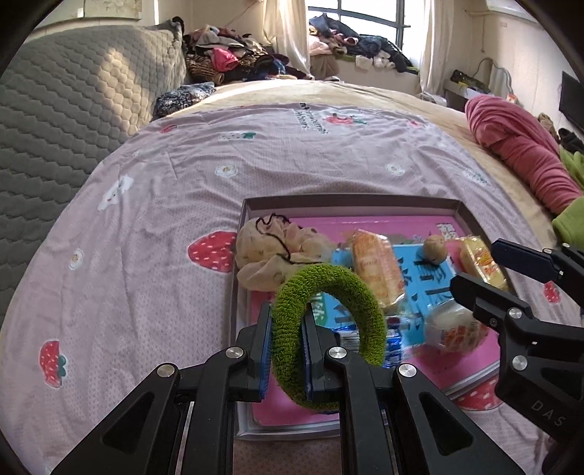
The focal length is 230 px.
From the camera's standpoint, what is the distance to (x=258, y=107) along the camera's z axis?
557 millimetres

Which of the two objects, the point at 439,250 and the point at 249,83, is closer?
the point at 439,250

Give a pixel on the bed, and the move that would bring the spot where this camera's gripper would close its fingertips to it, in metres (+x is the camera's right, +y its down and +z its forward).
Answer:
(153, 227), offset (-0.175, -0.065, 0.125)

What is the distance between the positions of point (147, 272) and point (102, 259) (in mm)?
87

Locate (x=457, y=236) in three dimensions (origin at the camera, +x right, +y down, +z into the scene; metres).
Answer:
(0.231, -0.019, 0.244)

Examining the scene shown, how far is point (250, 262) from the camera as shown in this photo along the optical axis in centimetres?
17.3

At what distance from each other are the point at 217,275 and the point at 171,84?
3.886 ft

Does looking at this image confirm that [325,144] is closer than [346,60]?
Yes

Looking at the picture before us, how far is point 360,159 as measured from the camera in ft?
1.130

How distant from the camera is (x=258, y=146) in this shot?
371mm

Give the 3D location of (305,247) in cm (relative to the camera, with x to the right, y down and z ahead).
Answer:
(1.4, -0.3, 17.8)

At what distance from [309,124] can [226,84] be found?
108.7 centimetres

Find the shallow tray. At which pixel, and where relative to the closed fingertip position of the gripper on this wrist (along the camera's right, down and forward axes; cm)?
(350,203), offset (7.5, -9.1, 12.7)

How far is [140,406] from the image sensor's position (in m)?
0.047

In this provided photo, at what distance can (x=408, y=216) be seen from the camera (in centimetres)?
26.5

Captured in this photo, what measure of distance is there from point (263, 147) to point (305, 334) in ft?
1.163

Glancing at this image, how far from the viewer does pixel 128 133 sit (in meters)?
0.576

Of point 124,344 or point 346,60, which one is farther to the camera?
point 346,60

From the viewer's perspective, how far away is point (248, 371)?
0.240 feet
